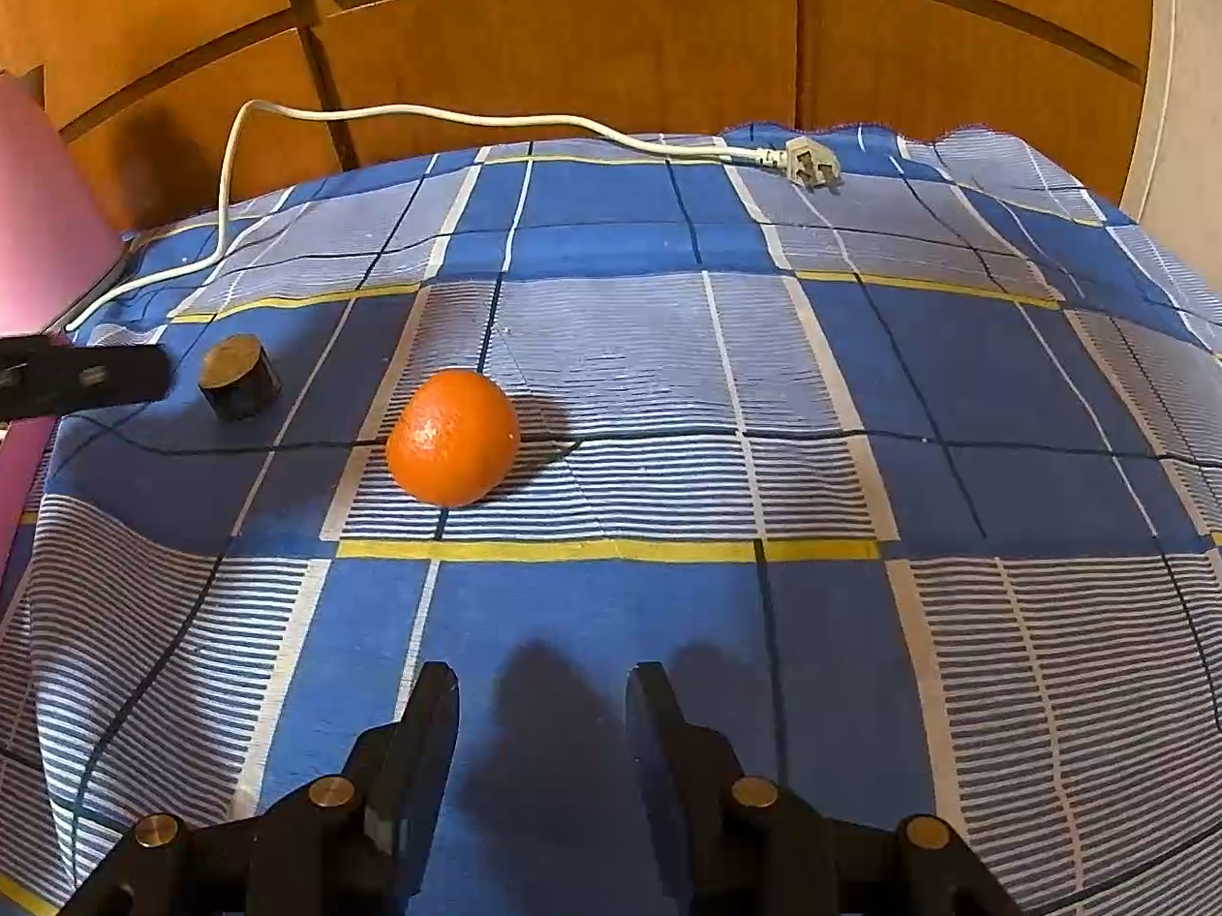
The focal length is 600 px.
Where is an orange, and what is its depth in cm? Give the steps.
Position in the image: (455, 437)
Edge pixels: (415, 499), (495, 384)
Span in the image = √((495 − 415)² + (499 − 384)²) = 140 px
Physical span ≈ 4.0 cm
Depth = focal length × physical span / span in the image = 600 × 4.0 / 140 = 17.1 cm
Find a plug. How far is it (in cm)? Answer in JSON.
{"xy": [811, 164], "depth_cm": 29.8}
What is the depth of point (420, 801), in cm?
8.2
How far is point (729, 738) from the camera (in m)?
0.128
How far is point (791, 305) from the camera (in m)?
0.229
